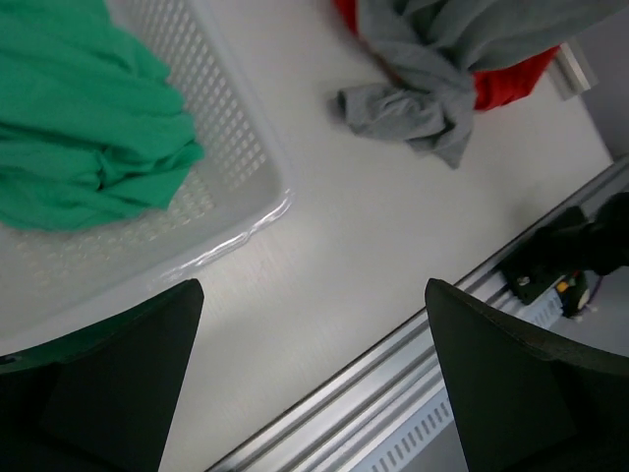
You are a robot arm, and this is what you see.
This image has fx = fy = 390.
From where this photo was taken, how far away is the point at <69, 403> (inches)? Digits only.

2.8

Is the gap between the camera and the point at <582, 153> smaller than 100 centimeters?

Yes.

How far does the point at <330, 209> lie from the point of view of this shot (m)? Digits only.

0.444

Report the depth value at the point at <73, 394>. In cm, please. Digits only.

7.2

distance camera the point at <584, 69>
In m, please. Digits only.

0.612

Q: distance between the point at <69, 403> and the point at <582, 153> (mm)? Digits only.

768

